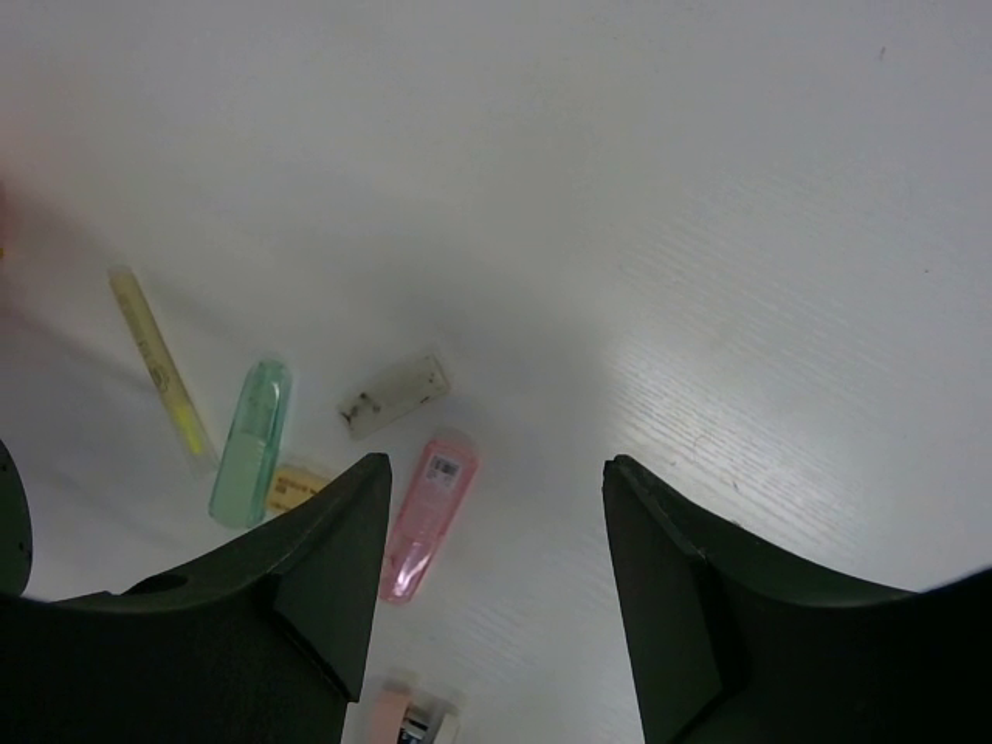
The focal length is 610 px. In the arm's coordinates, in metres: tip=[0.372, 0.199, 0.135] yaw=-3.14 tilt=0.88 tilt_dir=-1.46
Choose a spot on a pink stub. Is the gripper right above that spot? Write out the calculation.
Pink stub: at (445, 468)
Spot straight below the gripper: (537, 430)
Error right in the image ≈ -0.043 m
Error up in the image ≈ -0.018 m
Image right, in the arm's axes = (cos(yaw), sin(yaw)) = (cos(-3.14), sin(-3.14)) = (-1.000, -0.002)
Image up, in the arm's axes = (-sin(yaw), cos(yaw)) = (0.002, -1.000)
Move = error right * image right + error up * image up = -0.043 * (-1.000, -0.002) + (-0.018) * (0.002, -1.000) = (0.043, 0.018) m
Target = tip + move = (0.372, 0.199) + (0.043, 0.018) = (0.415, 0.217) m
Distance to move = sqrt(0.043^2 + 0.018^2) = 0.047 m
Lined up (within 0.02 m)? 0.047 >= 0.02, so no
